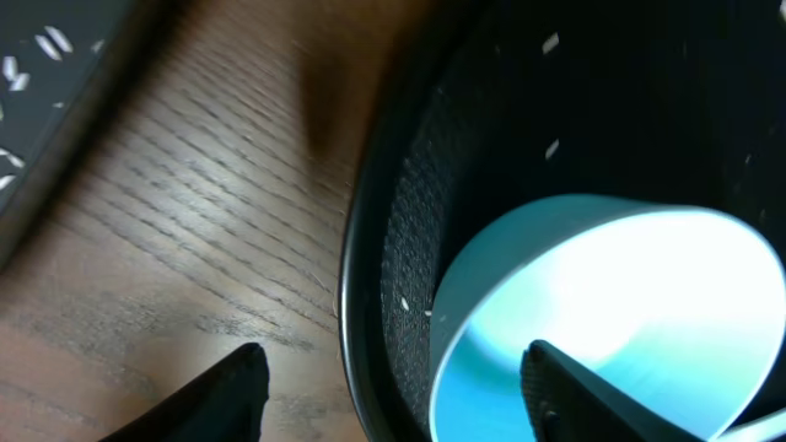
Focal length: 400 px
(1) To get my fingers lined up with the textured round black tray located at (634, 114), which way and how far do I move sideways (inches)?
Solution: 3.4 inches right
(2) What's the horizontal offset of the pale blue cup from the tool tip in this view (inches)?
Solution: 3.4 inches right
(3) in gripper frame, up/down to the textured round black tray (inches)?
Solution: 1.8 inches up
